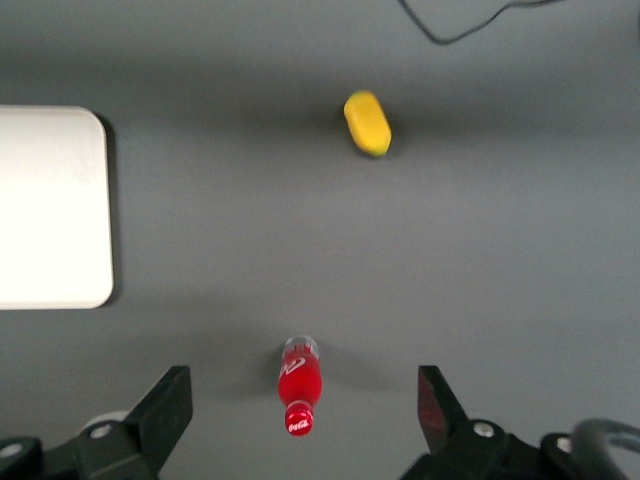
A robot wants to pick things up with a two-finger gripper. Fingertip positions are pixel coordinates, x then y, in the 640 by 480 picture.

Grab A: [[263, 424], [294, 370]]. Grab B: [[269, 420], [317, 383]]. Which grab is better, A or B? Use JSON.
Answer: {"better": "B", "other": "slips"}

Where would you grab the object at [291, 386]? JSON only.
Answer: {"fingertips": [[276, 403], [321, 402]]}

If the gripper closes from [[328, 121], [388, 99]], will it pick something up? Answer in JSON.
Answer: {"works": true}

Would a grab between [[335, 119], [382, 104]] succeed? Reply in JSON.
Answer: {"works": true}

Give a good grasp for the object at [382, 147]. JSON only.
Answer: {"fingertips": [[338, 140], [392, 116]]}

